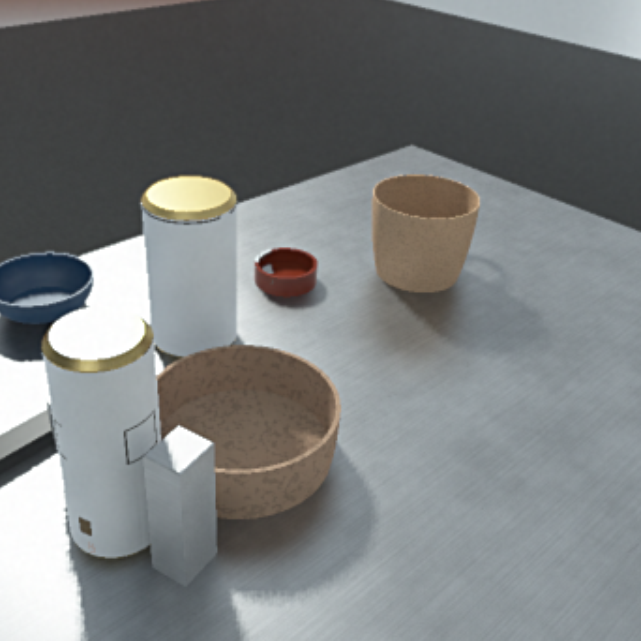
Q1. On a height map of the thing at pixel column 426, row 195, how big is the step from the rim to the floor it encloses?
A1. 0.069 meters

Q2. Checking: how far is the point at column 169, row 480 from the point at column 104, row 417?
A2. 0.044 meters

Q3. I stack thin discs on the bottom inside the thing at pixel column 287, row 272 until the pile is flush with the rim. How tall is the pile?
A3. 0.014 meters

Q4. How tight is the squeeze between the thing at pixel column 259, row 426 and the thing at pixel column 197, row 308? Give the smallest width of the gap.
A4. 0.039 meters

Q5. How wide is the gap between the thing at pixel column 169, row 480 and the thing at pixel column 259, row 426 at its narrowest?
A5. 0.015 meters

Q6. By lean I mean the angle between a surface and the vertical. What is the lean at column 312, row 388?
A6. 4°

